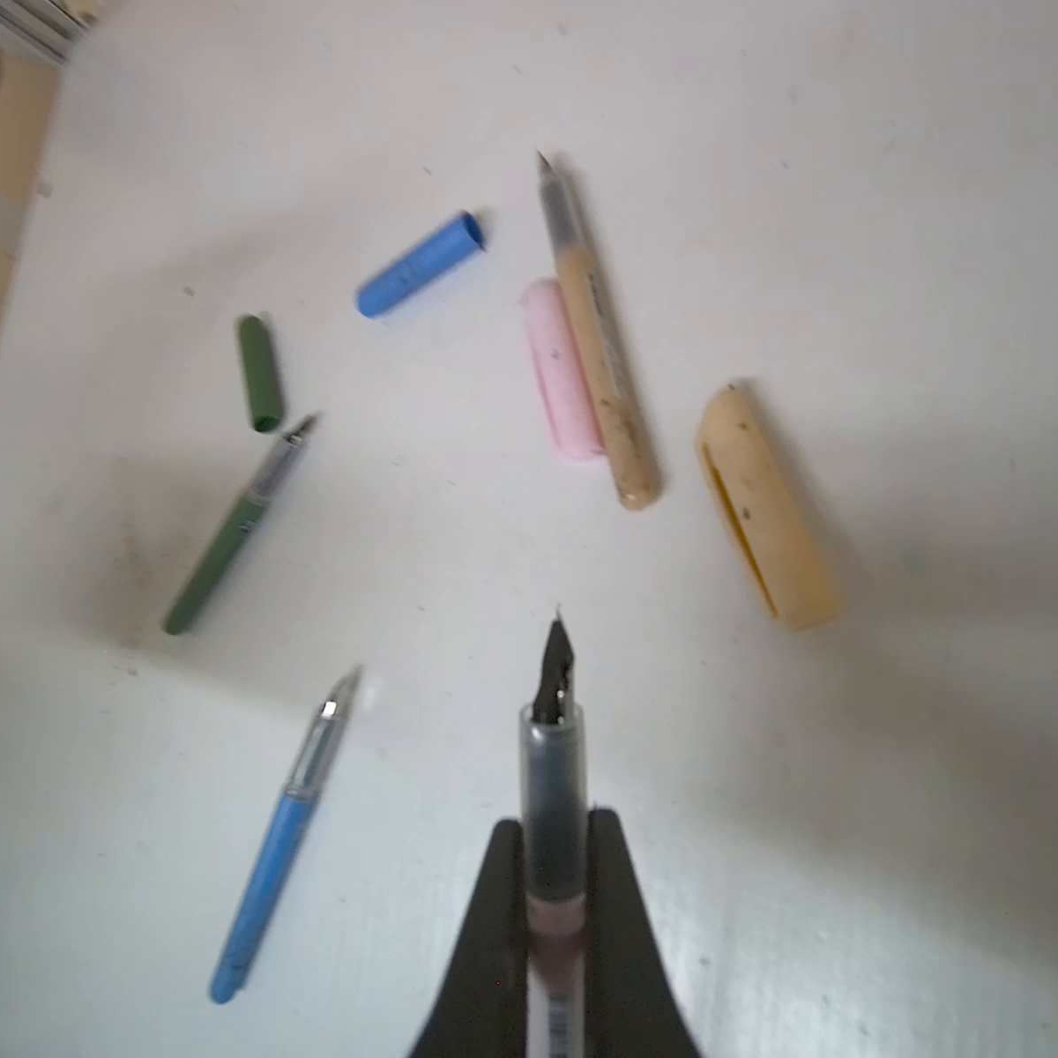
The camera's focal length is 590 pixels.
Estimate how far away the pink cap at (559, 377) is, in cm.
19.1
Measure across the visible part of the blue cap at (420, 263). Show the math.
Physical span ≈ 5.9 cm
Endpoints: (357, 306), (479, 225)
Span in the image = √((479 - 357)² + (306 - 225)²) = 146 px
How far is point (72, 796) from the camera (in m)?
0.312
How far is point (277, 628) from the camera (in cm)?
24.6
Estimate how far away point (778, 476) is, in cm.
14.3
